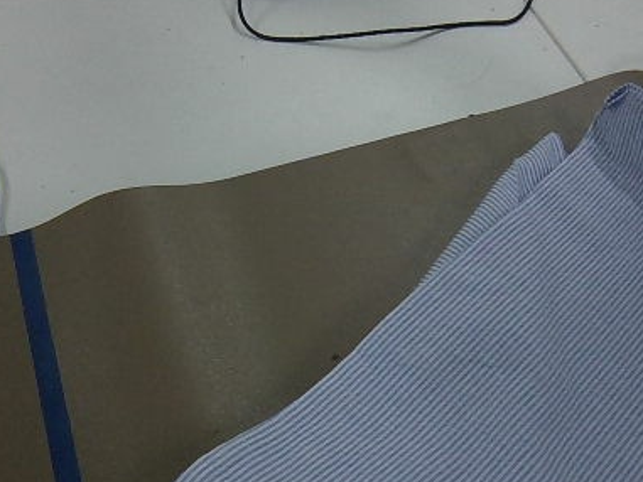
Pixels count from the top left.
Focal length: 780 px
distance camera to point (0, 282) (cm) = 37
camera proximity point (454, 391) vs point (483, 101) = point (454, 391)
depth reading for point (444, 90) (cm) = 60
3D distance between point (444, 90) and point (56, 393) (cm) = 38
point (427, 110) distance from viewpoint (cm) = 59
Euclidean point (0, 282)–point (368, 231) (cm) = 17
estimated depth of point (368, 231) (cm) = 39
